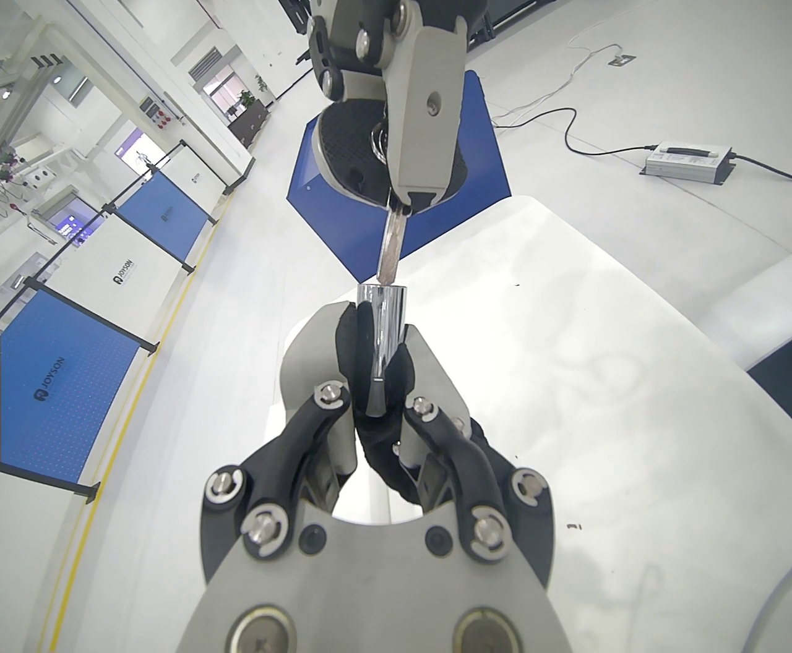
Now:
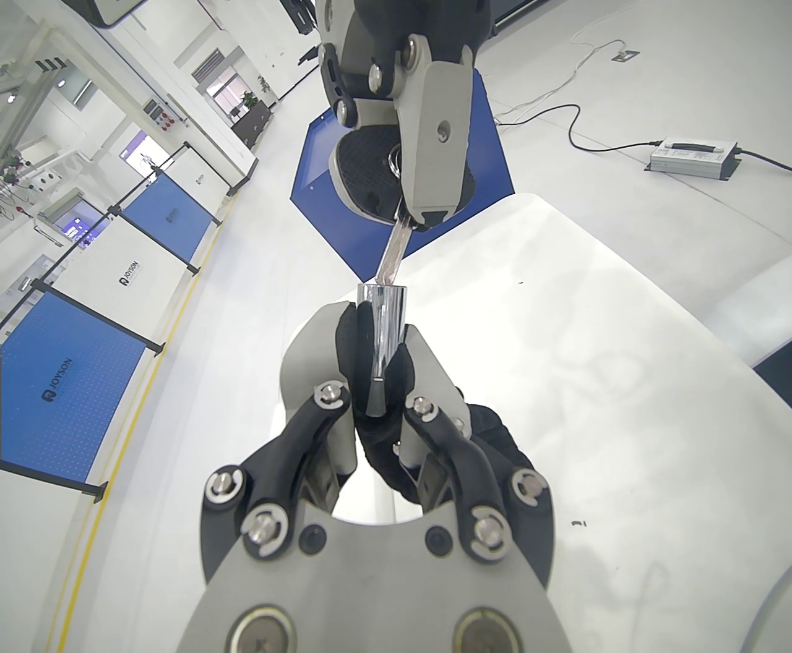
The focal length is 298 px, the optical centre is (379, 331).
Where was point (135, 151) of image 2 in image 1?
[131, 148]
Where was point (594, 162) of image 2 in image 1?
[590, 165]
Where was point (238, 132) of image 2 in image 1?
[235, 130]
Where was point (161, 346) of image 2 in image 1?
[155, 345]
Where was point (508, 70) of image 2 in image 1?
[506, 72]
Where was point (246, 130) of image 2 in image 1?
[243, 129]
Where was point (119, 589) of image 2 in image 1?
[111, 591]
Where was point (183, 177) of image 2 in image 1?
[179, 175]
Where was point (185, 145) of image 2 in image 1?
[182, 143]
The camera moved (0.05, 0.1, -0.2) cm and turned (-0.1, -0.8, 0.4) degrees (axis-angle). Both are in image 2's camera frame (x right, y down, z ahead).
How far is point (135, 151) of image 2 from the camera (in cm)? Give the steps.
Same point in image 1: (131, 148)
Lens distortion: too large to triangulate
Depth by eye ≈ 512.3 cm
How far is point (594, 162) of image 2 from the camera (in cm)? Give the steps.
Same point in image 1: (590, 165)
Lens distortion: too large to triangulate
Depth by eye ≈ 133.9 cm
